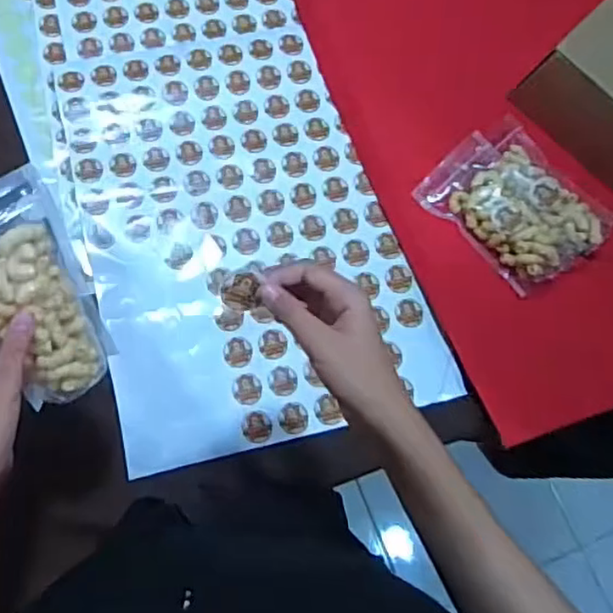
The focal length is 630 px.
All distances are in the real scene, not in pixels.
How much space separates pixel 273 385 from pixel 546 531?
1.182m

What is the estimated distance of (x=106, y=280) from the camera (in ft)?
2.141

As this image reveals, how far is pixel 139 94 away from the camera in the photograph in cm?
68.3

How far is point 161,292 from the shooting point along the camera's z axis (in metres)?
0.670

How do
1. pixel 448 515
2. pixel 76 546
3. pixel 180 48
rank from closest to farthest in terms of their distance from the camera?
pixel 448 515 → pixel 76 546 → pixel 180 48

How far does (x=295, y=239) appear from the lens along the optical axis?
2.309ft

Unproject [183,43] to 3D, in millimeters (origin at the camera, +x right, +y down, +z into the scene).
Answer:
(-148, -320, 717)

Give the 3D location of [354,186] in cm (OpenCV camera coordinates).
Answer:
(5.2, -14.0, 73.2)

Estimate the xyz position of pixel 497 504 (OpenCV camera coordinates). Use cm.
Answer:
(44.1, 46.7, 170.3)

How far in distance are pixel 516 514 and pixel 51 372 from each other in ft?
4.800

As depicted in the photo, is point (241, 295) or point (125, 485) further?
point (125, 485)

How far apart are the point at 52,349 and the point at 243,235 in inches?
12.03

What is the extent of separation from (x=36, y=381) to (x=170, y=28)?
478 millimetres

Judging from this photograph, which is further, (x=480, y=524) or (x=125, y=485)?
(x=125, y=485)

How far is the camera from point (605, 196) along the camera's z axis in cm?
77.6

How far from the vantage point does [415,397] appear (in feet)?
2.324

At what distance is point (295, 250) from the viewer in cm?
70.1

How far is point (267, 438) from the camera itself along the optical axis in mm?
663

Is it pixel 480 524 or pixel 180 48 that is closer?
pixel 480 524

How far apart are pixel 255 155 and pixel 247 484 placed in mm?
355

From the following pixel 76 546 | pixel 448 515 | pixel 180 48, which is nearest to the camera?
pixel 448 515

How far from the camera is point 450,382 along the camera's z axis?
72.0cm

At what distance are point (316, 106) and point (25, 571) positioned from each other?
0.593m
